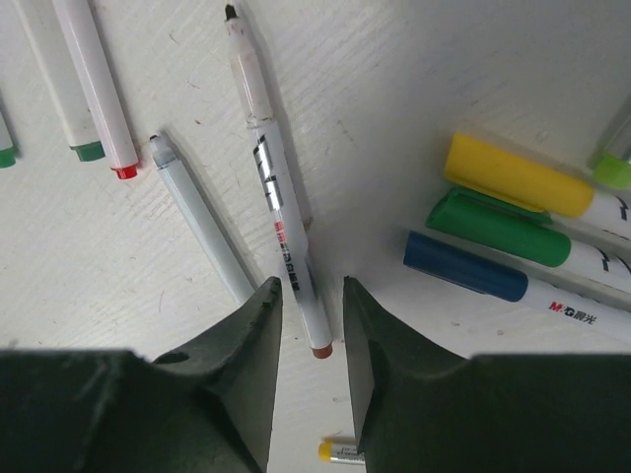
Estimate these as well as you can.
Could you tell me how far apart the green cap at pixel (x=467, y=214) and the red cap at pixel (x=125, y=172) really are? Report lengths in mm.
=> 117mm
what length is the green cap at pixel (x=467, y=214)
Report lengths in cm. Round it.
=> 4cm
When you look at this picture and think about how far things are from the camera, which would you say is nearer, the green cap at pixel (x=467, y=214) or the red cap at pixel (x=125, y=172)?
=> the green cap
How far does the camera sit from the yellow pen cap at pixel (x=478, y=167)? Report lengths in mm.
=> 107mm
